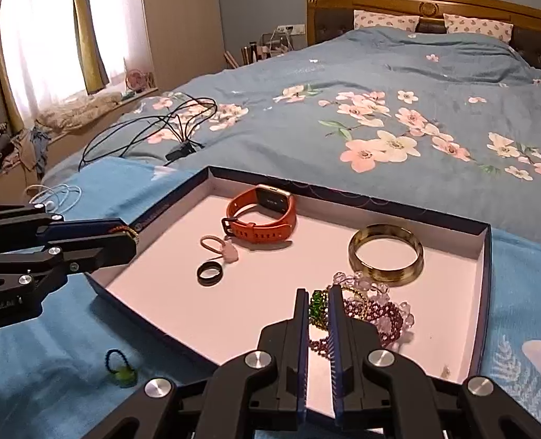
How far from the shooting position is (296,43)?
229.0 centimetres

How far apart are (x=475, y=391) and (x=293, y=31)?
2676 mm

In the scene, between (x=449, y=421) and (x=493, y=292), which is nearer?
(x=449, y=421)

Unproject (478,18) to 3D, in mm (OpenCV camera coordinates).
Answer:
(1210, -1247, 1355)

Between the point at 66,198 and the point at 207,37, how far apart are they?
2.646m

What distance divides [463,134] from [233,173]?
593 millimetres

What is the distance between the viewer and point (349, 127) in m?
0.569

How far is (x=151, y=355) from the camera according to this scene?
0.673ft

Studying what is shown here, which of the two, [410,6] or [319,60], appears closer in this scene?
[319,60]

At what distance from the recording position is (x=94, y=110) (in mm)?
1924

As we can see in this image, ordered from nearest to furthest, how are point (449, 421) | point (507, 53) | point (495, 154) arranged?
1. point (449, 421)
2. point (495, 154)
3. point (507, 53)

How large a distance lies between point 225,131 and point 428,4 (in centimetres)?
178.8

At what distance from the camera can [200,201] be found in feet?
1.174

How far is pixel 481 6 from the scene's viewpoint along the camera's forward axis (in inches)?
51.99

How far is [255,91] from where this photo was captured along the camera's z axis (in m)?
1.051

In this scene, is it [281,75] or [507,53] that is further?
[507,53]

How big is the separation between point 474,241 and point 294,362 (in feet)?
0.715

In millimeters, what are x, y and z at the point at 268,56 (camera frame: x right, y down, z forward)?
(-52, -1290, 2319)

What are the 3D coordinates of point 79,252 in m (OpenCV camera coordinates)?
(-0.105, 0.017, 0.153)

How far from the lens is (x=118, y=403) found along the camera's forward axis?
175 millimetres

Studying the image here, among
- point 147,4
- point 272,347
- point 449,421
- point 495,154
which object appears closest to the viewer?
point 449,421

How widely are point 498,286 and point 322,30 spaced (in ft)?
7.648

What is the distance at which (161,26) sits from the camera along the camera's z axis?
6.940ft
